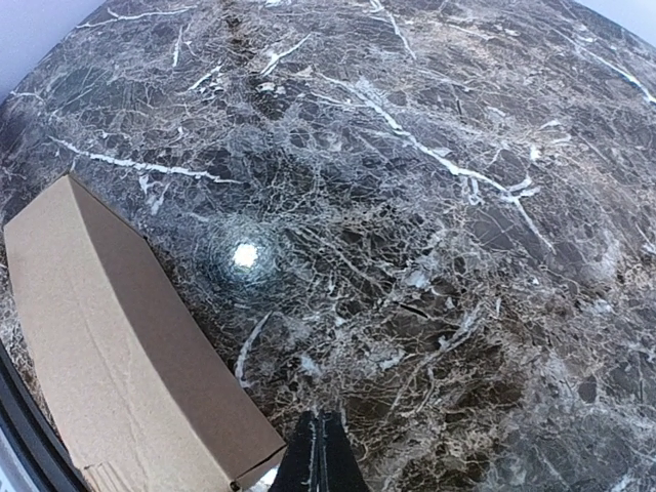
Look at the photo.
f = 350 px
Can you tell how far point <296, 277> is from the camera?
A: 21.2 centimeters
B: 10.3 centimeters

A

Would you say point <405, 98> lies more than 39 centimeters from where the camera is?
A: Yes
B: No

B

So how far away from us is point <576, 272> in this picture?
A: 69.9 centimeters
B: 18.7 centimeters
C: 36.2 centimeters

B

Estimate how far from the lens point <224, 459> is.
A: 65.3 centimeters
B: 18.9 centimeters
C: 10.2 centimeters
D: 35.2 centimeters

C

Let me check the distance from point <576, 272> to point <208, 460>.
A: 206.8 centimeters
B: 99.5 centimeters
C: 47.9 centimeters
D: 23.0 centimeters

D

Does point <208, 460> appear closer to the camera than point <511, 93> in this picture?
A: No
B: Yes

B

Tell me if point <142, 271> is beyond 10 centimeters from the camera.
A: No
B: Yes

B

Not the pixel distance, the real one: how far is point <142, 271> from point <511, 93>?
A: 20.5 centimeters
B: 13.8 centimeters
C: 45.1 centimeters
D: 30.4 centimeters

D

